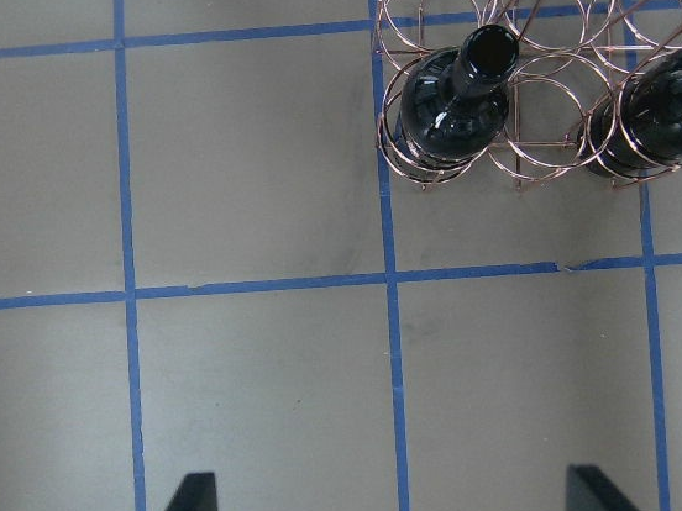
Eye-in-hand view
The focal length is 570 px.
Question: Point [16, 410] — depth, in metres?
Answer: approximately 0.537 m

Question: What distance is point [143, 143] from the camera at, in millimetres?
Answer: approximately 543 mm

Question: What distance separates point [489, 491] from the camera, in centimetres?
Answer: approximately 51.8 cm

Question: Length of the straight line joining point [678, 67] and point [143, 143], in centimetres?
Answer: approximately 44.2 cm

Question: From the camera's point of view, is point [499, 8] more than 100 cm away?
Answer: no

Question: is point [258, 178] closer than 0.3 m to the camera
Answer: no

